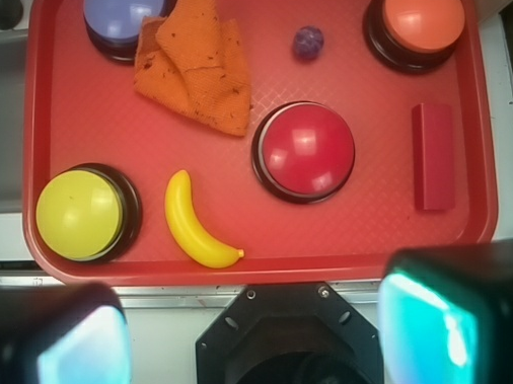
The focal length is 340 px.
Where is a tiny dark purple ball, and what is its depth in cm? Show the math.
Pixel: (307, 44)
Opposite edges: (301, 61), (314, 27)
Size in pixels = √((314 - 301)² + (61 - 27)²) = 36 px
Actual size ≈ 2.9 cm
Distance = focal length × actual size / size in pixels = 340 × 2.9 / 36 = 27.4 cm
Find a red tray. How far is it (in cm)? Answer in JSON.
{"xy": [353, 241], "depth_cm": 28.8}
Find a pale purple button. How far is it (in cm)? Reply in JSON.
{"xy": [125, 0], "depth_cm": 27.5}
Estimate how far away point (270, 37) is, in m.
0.302
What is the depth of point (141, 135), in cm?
29.3
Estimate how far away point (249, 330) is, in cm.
24.7
